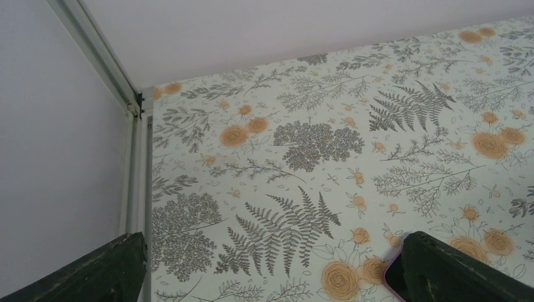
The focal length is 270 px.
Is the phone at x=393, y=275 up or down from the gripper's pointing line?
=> Down
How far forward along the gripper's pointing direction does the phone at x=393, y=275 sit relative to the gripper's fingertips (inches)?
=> Roughly 5.2 in
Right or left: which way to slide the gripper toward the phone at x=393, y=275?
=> Right
